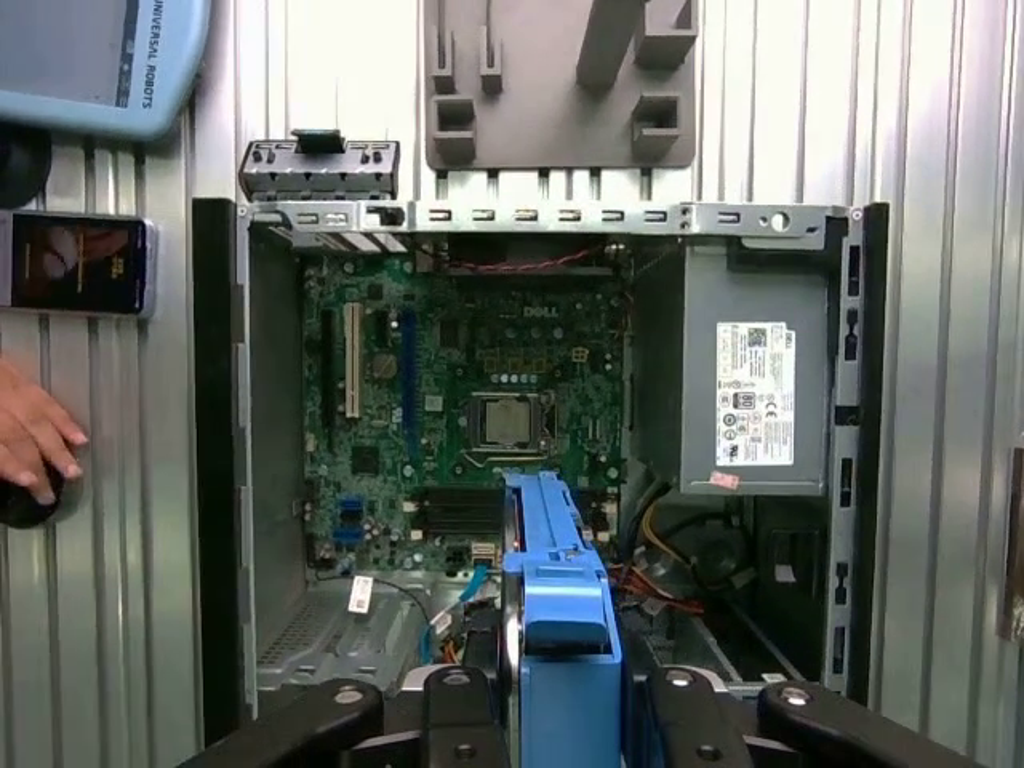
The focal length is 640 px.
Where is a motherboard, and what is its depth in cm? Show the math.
Location: (450, 376)
Opposite edges: (306, 412), (621, 412)
Size in pixels = 621 - 306 = 315 px
Actual size ~ 24.1 cm
Distance from the camera = focal length * actual size / size in pixels = 640 * 24.1 / 315 = 49.0 cm
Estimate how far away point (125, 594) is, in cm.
51.2
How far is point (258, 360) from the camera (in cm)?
35.8
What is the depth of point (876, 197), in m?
0.492
